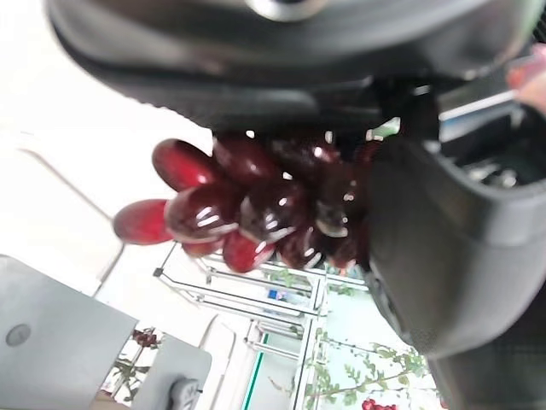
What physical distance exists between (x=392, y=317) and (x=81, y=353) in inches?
16.95

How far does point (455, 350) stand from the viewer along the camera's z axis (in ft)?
0.28

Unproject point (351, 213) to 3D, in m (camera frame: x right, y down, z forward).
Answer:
(0.022, -0.001, 0.087)

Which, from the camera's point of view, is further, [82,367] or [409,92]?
[82,367]

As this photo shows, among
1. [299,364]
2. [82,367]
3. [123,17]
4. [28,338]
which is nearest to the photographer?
[123,17]

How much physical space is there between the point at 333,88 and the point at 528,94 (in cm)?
7.7

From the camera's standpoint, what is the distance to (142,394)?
47.4 centimetres

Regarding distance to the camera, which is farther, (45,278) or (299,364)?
(299,364)

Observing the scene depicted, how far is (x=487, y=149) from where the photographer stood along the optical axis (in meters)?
0.07

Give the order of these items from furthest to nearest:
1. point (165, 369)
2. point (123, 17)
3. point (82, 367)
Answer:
1. point (165, 369)
2. point (82, 367)
3. point (123, 17)

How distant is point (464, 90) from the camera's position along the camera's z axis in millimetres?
67

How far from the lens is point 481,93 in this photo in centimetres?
6.7

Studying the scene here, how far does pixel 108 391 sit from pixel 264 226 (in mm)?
497

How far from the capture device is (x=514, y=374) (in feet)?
0.28

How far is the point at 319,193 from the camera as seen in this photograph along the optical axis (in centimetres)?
8.8

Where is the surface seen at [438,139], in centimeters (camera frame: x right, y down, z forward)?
(4.0, -2.0, 6.8)

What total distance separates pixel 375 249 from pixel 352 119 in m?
0.04

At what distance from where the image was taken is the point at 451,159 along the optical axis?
7.0 centimetres

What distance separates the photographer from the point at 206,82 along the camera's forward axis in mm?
63

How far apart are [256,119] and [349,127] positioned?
33mm

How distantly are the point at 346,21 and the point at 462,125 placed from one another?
0.133 ft

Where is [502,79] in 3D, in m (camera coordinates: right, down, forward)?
(0.056, -0.035, 0.067)

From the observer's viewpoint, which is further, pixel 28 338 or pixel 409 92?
pixel 28 338
